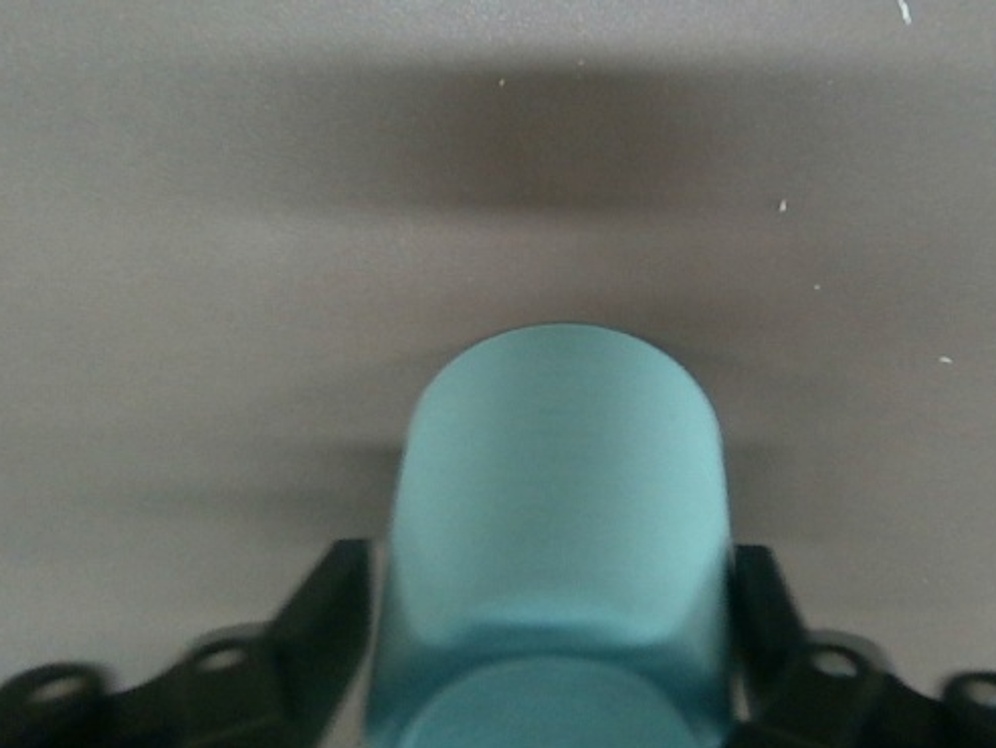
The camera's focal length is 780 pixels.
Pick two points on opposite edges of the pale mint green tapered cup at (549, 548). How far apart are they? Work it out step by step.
Actual size ~ 6.0 cm
Edges: (388, 548), (728, 548)
Size in the image = 728 - 388 = 340 px
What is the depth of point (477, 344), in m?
0.177
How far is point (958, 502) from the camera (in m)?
0.196
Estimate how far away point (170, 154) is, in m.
0.161
